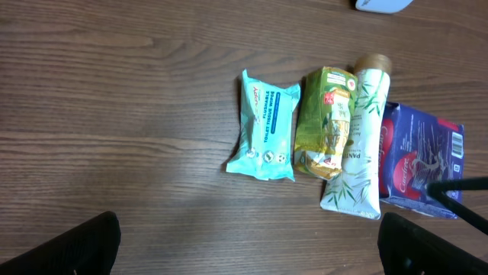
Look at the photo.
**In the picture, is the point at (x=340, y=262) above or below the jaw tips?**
below

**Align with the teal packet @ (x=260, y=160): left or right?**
right

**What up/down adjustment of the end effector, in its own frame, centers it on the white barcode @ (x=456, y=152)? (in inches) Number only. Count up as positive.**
-3.3

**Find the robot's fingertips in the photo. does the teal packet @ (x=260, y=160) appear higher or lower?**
higher

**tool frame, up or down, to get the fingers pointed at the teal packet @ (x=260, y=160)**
down

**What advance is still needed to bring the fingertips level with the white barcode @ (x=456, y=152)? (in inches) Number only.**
8.2

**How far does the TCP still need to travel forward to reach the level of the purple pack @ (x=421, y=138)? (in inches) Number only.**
8.1

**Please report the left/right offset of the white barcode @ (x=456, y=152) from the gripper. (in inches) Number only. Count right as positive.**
10.9

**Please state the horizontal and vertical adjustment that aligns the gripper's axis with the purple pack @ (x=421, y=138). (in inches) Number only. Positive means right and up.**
(8.7, -2.5)

